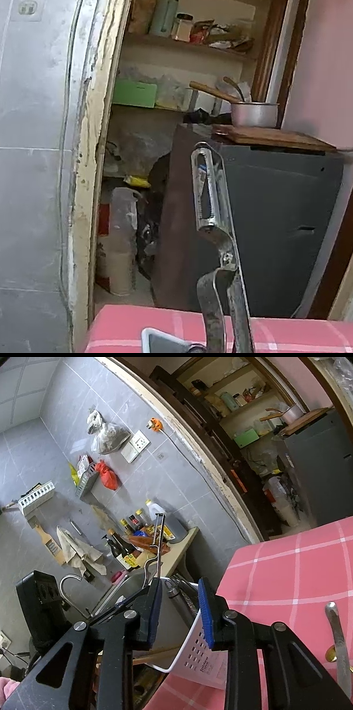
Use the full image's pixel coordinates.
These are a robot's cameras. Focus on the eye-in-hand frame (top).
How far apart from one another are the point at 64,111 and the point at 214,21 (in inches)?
61.25

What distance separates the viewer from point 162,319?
15.27 inches

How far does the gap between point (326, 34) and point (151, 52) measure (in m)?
0.906

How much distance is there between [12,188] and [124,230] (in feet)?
3.274

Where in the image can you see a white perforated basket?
(157, 351)

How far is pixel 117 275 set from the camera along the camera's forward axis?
1.653 metres

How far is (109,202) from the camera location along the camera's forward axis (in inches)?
62.63

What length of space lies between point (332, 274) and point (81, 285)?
0.699 meters

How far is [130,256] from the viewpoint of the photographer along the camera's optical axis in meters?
1.653

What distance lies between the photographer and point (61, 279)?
0.707m

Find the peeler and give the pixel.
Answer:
(216,239)

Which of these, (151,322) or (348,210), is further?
(348,210)

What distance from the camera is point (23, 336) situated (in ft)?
2.356

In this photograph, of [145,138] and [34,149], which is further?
[145,138]

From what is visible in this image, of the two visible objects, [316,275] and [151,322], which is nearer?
[151,322]

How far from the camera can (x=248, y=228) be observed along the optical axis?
46.01 inches

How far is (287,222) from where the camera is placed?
1.196 m

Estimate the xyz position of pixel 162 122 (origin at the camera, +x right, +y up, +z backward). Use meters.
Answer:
(-0.080, 0.294, -1.957)

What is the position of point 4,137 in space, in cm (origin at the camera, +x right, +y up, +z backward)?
(-31.3, 8.9, -61.2)
